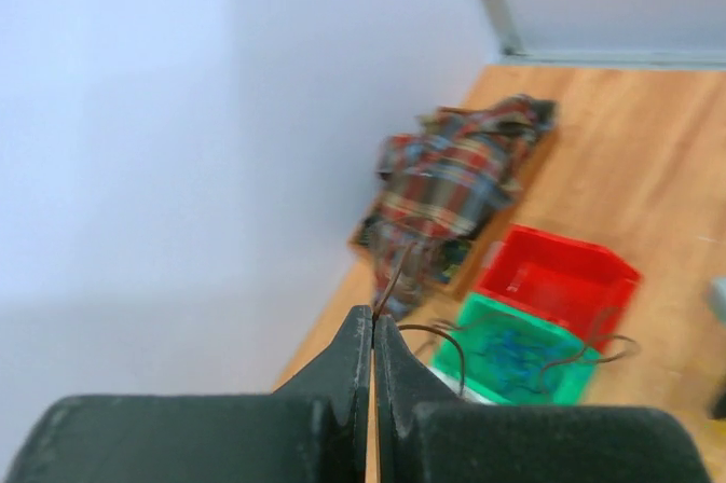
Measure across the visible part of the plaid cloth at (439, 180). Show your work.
True size ≈ 35.2 cm
Opposite edges: (374, 252), (518, 95)
Size in the image = √((518 − 374)² + (252 − 95)²) = 213 px
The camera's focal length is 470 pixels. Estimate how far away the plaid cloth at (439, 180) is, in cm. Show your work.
Depth = focal length × true size / size in the image = 470 × 35.2 / 213 = 77.7 cm
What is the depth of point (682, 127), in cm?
70.6
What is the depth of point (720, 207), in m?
0.62
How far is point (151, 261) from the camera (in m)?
0.67
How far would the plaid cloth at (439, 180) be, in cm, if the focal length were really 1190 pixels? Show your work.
Depth = focal length × true size / size in the image = 1190 × 35.2 / 213 = 196.7 cm
